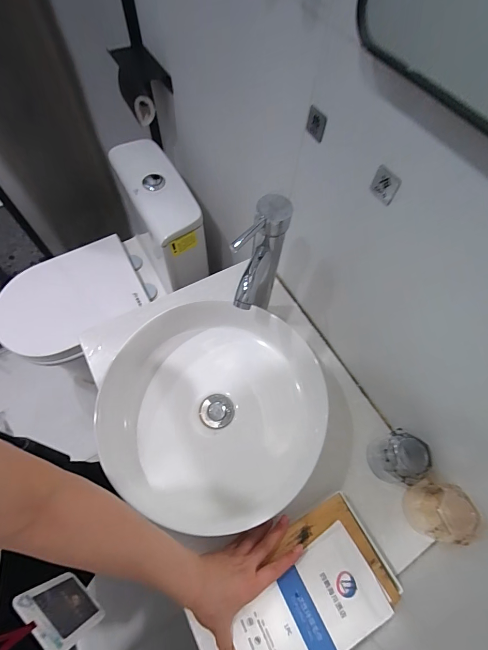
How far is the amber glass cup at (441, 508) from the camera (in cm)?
49.9
